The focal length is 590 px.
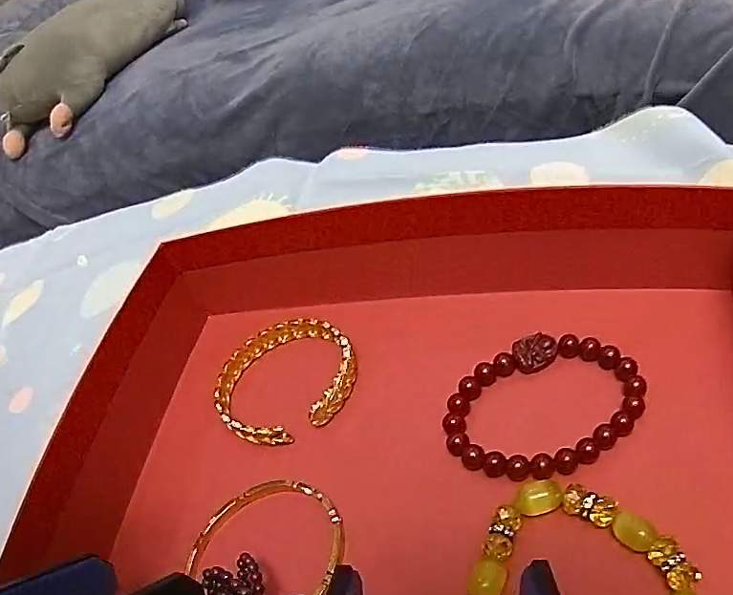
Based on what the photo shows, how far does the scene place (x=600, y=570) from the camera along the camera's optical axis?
0.473 ft

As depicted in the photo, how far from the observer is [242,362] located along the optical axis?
0.815 feet

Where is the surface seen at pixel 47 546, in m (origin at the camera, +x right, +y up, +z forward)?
(-0.116, -0.079, 0.174)

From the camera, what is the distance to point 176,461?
224 mm

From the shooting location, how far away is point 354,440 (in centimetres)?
20.5

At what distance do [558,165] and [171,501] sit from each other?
0.794 feet

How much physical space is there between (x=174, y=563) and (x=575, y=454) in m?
0.14

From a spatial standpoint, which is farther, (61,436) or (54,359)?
(54,359)

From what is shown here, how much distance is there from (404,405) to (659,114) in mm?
216

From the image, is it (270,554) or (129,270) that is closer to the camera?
(270,554)

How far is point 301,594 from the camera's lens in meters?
0.17

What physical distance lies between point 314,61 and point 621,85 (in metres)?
0.38

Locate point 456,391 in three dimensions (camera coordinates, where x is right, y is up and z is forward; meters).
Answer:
(0.032, -0.033, 0.207)

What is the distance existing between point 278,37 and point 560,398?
0.80 metres

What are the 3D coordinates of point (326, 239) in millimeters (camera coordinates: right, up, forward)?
(-16, 24, 236)

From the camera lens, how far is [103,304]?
0.34 metres

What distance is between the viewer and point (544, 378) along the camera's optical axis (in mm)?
198

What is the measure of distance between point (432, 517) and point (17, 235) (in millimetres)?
1100

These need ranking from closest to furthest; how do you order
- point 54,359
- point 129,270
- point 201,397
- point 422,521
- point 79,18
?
point 422,521 < point 201,397 < point 54,359 < point 129,270 < point 79,18

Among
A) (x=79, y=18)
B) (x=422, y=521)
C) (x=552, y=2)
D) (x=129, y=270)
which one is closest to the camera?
(x=422, y=521)

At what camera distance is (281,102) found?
76.9 centimetres

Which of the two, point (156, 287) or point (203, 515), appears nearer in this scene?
point (203, 515)

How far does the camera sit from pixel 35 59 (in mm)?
875
